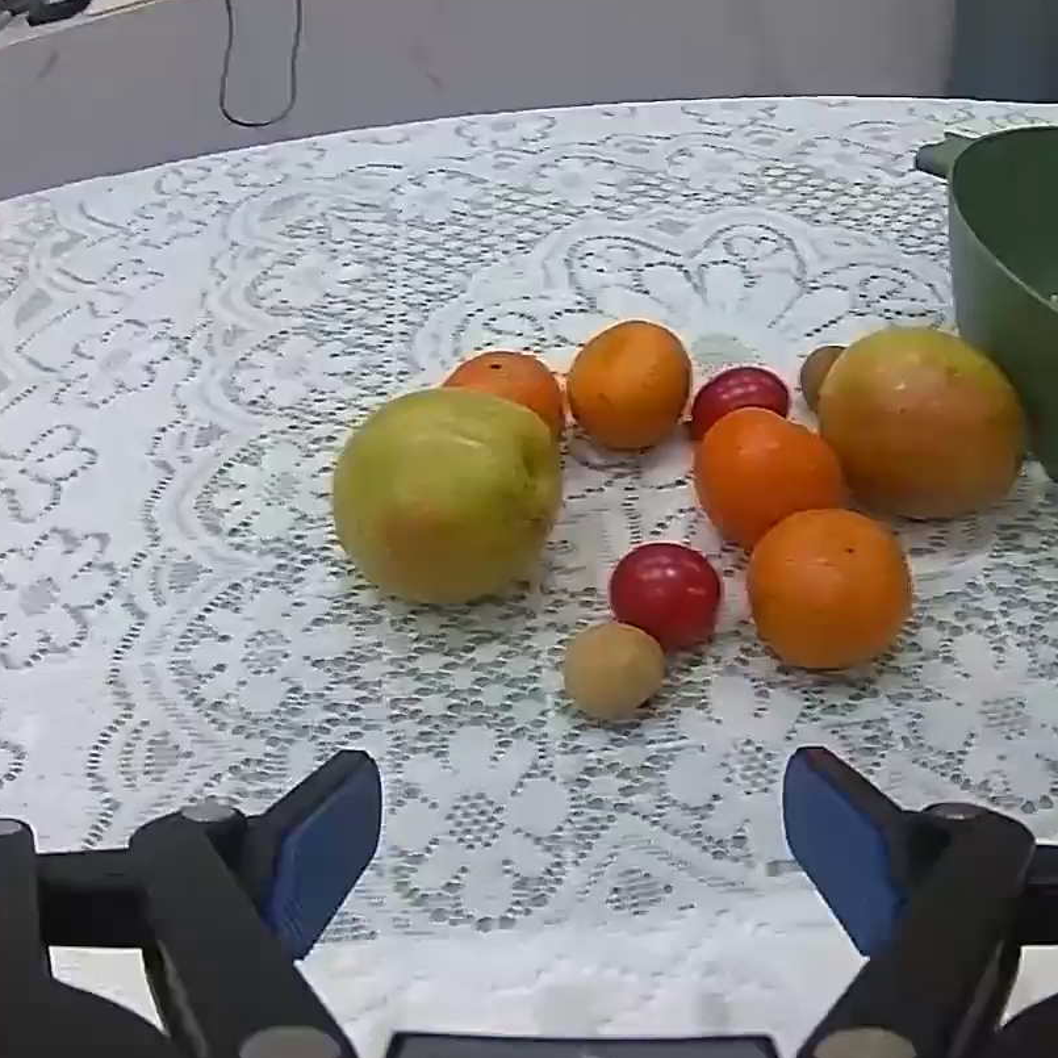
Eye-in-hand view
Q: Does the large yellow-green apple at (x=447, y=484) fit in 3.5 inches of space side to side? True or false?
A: true
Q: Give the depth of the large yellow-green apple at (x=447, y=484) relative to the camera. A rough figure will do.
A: 10 inches
